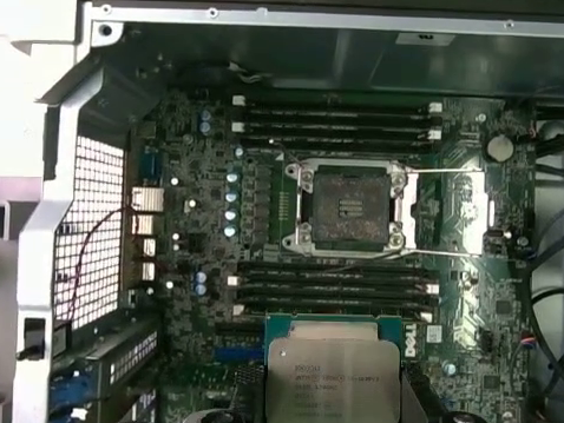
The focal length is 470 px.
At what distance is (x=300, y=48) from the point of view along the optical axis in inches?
10.20

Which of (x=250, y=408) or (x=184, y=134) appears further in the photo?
(x=184, y=134)

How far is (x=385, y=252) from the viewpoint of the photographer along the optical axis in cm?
35.9

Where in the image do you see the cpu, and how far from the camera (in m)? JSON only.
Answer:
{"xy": [335, 401], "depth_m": 0.151}

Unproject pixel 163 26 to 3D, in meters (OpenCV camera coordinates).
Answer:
(-0.057, -0.089, 0.225)

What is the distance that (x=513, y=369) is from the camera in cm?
35.5

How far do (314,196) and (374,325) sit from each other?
0.208 meters

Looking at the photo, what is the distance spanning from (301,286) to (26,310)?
0.637ft

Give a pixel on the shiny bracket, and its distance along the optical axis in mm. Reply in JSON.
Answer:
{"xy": [446, 205], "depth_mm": 358}

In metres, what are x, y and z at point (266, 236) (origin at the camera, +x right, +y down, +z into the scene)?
(-0.012, 0.019, 0.361)

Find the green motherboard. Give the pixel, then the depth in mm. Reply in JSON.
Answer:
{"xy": [195, 302], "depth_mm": 369}

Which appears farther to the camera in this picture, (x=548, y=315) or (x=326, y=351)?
(x=548, y=315)

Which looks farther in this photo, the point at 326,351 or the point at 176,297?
the point at 176,297

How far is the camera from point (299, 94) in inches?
14.26

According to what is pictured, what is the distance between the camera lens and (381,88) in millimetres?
350

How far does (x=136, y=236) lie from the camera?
350mm

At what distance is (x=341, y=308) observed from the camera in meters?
0.360

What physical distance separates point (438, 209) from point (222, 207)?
0.549 ft

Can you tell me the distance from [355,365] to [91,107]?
7.32 inches

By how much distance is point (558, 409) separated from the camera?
13.98 inches
